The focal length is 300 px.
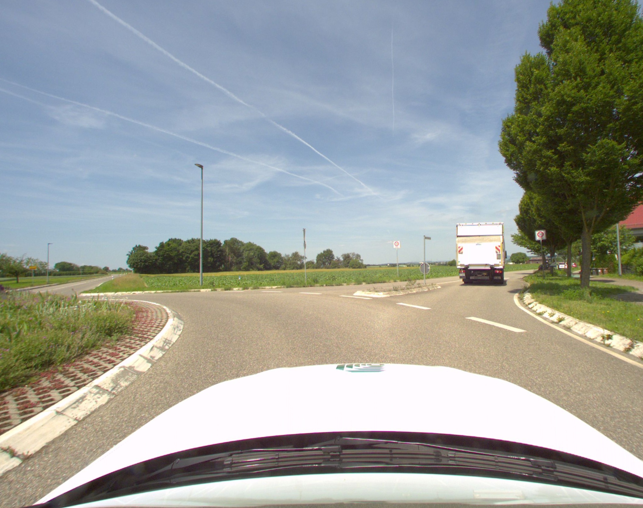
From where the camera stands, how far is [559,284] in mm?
13157

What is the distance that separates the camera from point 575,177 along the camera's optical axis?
721 cm

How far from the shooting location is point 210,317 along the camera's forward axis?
26.4 feet

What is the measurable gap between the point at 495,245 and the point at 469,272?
3277 millimetres

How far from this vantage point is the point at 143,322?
6808 mm

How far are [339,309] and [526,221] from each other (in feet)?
72.1

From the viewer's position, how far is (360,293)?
510 inches

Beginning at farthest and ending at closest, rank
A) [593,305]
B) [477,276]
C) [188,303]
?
[477,276] → [188,303] → [593,305]

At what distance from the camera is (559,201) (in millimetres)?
8320

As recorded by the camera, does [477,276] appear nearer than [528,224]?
Yes

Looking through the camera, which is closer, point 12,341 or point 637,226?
point 12,341

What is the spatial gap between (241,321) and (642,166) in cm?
1096

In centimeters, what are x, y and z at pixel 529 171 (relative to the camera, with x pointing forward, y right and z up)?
(875, 669, 263)

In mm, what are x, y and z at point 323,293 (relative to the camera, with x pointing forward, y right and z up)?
(14360, 192, -1882)

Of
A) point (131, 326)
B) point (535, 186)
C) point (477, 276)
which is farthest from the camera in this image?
point (477, 276)

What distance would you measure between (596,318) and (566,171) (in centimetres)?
457

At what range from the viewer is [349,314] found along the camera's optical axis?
26.3 feet

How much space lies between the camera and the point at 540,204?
9274mm

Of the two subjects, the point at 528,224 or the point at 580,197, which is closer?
the point at 580,197

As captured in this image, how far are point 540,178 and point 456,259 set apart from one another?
8332 millimetres

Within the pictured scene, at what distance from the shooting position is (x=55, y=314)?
222 inches

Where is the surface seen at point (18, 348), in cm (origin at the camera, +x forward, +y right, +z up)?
(406, -362, -112)

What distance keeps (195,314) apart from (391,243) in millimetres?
19277
